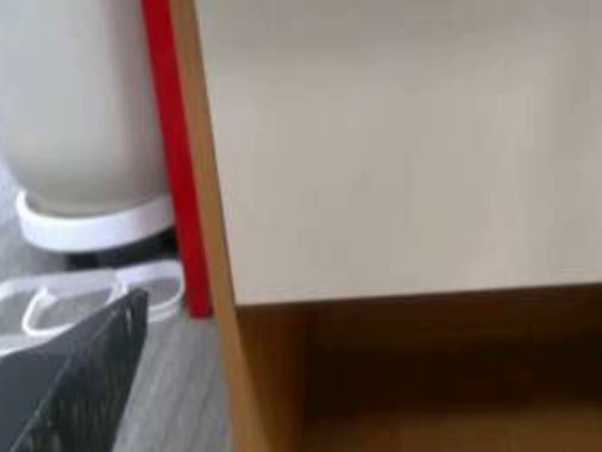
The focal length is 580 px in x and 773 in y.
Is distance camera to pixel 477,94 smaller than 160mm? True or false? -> false
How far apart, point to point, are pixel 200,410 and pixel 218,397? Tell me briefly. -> About 28mm apart.
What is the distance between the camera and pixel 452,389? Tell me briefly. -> It's roughly 598mm from the lens.
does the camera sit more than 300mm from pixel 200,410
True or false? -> true
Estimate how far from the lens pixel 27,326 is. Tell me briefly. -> Estimated at 907mm.
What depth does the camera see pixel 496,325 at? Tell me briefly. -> Its depth is about 662mm.
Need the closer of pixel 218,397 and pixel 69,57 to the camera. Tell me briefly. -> Pretty sure it's pixel 218,397.
